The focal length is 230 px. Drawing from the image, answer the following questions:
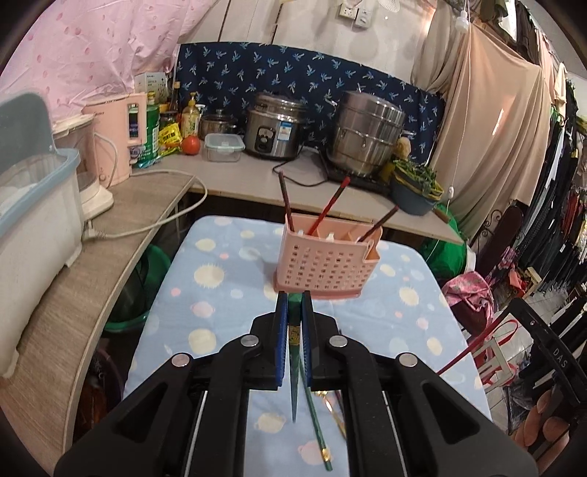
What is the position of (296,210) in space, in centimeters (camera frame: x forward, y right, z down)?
(68.8, 0.6, -8.6)

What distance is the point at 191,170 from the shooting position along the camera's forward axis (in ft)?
2.221

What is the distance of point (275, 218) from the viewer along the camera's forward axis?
28.28 inches

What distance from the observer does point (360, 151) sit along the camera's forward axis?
0.769 m

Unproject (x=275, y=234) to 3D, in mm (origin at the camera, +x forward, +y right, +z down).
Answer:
(574, -47, -10)

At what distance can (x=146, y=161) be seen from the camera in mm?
612

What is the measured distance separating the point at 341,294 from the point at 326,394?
208mm

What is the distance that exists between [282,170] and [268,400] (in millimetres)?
745

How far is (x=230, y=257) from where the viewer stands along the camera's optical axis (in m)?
0.476

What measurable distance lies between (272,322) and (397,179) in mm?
866

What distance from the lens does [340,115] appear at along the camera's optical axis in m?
0.765

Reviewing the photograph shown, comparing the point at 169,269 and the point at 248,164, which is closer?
the point at 169,269

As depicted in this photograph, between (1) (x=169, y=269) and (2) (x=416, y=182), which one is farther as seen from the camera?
(2) (x=416, y=182)

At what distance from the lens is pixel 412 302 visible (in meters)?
0.472

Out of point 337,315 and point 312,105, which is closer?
point 337,315

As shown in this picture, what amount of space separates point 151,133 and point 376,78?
1042 mm

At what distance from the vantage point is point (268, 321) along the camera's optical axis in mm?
91

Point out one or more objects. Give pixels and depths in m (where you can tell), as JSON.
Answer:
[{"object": "white bin", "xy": [33, 220]}, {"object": "steel steamer pot", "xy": [365, 132], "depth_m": 0.729}, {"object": "counter", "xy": [228, 176], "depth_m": 0.690}, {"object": "rice cooker", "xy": [273, 128], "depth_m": 0.786}, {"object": "pink kettle", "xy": [114, 139], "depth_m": 0.405}, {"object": "food container", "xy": [224, 147], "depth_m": 0.726}]
